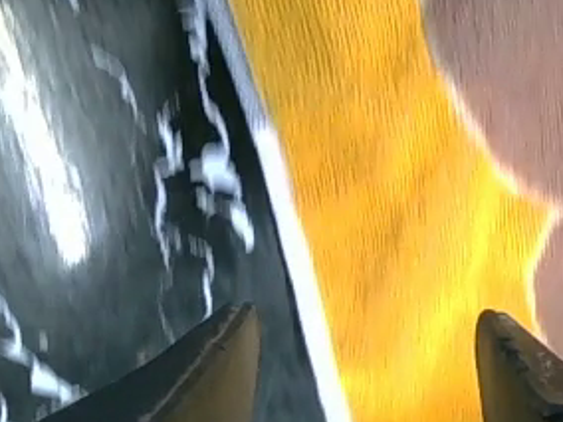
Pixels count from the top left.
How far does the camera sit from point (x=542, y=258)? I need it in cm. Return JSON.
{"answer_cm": 19.9}
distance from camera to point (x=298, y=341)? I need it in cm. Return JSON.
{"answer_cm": 21.3}
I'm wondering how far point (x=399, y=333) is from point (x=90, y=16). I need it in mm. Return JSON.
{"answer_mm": 107}
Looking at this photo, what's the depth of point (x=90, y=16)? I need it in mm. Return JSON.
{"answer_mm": 177}
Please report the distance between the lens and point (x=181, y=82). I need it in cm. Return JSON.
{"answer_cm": 18.4}
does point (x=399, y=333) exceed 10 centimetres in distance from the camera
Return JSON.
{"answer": true}
